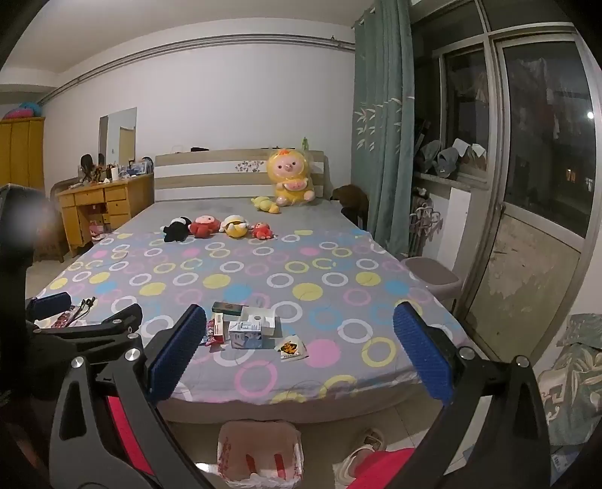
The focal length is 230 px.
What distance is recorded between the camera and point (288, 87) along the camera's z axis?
6.455 feet

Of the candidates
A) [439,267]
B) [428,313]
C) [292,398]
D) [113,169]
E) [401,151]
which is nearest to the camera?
[292,398]

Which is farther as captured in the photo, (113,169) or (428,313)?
(113,169)

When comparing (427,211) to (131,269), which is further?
(427,211)

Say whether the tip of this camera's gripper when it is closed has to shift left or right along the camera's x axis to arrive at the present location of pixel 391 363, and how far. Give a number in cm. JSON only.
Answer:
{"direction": "right", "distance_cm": 23.4}

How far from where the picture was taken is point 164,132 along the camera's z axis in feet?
6.358

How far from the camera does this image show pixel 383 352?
0.550 m

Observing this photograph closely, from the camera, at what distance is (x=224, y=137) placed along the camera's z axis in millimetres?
2079

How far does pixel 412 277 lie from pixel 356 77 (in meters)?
2.067

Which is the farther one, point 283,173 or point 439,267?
point 283,173

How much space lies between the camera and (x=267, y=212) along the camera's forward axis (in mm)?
1799

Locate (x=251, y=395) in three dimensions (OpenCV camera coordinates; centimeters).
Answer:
(-11.1, 34.4, 42.8)

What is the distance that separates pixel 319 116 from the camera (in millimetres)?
2116

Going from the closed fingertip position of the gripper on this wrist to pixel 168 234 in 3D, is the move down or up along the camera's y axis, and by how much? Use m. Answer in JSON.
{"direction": "up", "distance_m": 0.079}

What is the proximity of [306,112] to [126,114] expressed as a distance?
6.665ft

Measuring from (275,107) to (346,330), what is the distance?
2.164 meters

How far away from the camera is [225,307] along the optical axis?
0.695m

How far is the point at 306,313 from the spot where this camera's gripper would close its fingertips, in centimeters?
61.5

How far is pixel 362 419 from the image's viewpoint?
701 mm

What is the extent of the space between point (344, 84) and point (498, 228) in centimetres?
200.6

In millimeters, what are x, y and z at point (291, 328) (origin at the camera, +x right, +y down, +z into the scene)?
(-30, 255, 646)

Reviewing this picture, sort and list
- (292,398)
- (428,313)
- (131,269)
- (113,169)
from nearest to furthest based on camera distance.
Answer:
(292,398), (428,313), (131,269), (113,169)

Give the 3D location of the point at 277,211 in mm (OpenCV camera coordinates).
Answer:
(-187, -235, 1801)

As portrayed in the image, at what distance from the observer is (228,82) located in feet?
6.114

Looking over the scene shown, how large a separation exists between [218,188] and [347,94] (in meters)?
1.663

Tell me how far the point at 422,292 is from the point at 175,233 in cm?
133.5

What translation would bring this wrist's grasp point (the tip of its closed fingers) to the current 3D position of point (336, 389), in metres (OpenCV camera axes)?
(0.081, 0.311, 0.333)
